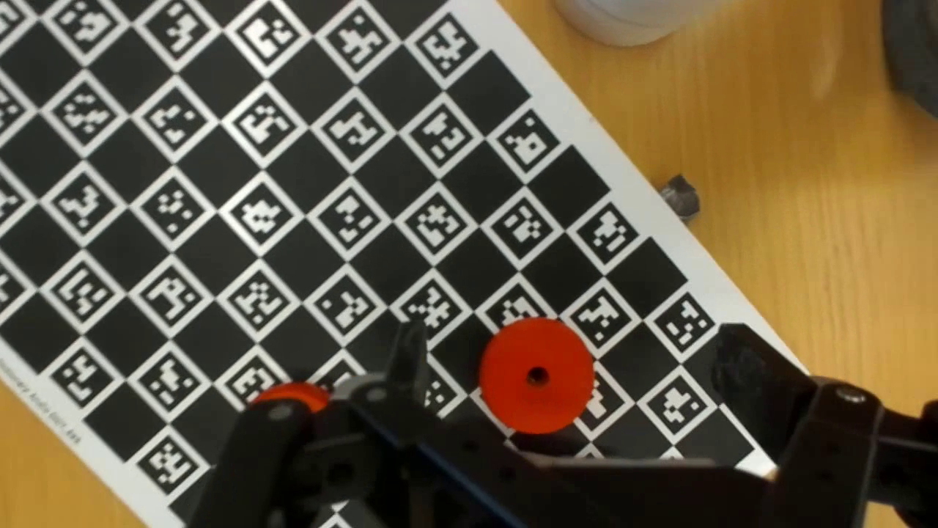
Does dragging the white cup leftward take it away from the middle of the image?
No
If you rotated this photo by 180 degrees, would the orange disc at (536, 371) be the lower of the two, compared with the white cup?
No
